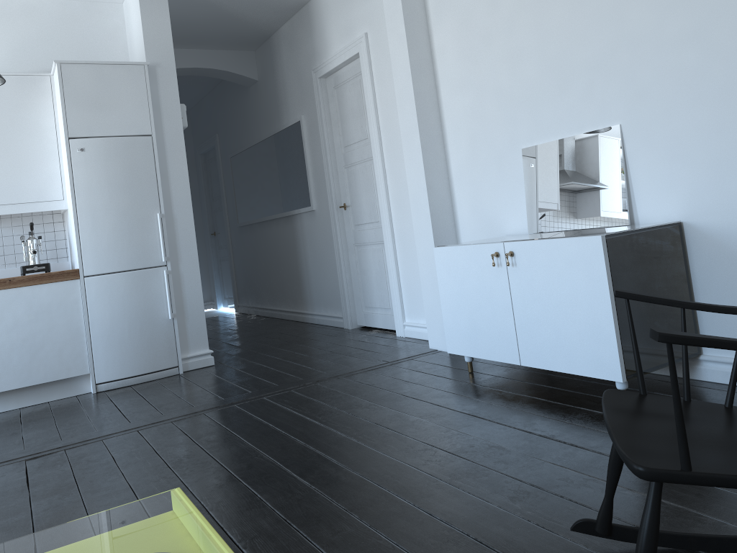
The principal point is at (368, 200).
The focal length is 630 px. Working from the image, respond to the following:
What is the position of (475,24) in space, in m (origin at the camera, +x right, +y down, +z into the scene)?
(0.68, -1.12, 4.03)

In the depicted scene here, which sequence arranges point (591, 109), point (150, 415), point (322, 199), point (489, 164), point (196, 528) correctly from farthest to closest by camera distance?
point (196, 528) > point (322, 199) > point (489, 164) > point (150, 415) > point (591, 109)

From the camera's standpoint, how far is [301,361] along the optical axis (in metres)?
4.58

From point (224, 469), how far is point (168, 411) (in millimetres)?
1224

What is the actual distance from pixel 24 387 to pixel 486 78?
3.65 m

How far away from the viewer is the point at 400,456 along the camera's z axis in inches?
96.3

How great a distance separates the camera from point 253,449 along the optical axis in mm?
2756

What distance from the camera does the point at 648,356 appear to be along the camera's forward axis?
8707mm

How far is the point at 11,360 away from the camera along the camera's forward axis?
4.21 m

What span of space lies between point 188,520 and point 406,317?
416 centimetres

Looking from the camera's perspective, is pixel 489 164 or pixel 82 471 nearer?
pixel 82 471

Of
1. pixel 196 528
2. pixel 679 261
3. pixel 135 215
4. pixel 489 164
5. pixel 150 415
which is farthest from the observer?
pixel 679 261

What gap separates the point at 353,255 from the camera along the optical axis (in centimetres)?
581

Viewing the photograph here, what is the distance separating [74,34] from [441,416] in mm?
4356

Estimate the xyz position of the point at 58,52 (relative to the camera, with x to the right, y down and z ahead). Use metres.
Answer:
(-2.54, -1.22, 5.20)

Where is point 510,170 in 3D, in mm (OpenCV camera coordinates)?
(868, -187, 3868)

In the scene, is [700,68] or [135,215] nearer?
[700,68]

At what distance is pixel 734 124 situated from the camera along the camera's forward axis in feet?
8.80

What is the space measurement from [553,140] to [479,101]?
668 mm

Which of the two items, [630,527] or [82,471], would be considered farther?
[82,471]

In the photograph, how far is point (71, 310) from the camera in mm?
4418

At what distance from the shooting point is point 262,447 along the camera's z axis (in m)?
2.77

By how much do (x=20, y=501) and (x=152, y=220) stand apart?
2.48 metres
